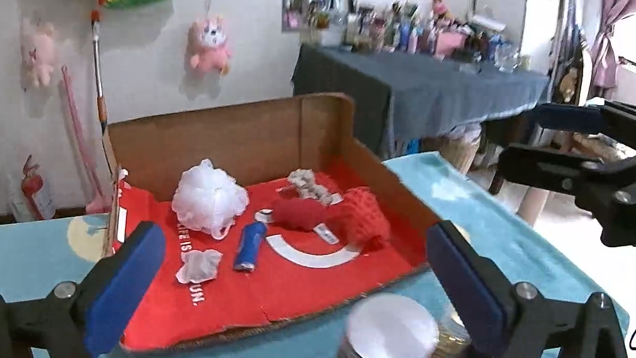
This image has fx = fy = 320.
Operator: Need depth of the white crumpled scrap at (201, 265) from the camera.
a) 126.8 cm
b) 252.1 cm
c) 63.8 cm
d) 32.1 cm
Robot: d
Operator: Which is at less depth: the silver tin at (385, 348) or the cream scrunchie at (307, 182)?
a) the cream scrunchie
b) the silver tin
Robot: b
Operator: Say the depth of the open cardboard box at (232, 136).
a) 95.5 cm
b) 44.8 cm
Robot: b
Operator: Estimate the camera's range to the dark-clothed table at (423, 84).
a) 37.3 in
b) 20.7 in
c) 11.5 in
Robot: a
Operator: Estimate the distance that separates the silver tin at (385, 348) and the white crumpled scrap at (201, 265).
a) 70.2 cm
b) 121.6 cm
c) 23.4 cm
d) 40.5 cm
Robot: c
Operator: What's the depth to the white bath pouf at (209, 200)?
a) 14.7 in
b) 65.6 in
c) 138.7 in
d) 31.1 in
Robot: a
